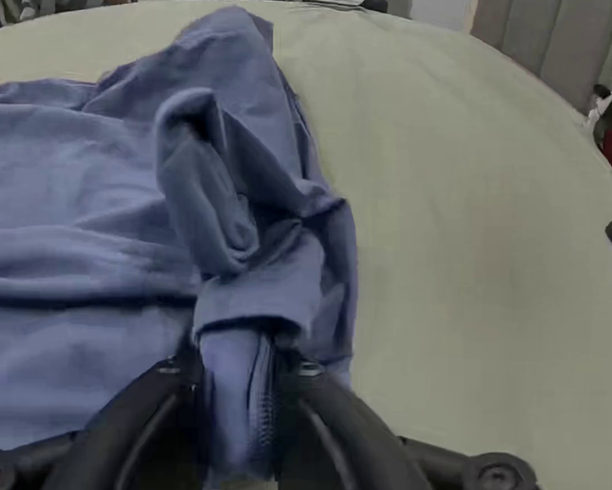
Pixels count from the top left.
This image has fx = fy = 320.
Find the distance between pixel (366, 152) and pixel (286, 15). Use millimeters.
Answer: 492
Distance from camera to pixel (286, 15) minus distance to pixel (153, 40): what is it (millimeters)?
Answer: 178
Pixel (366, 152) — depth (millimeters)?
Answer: 226
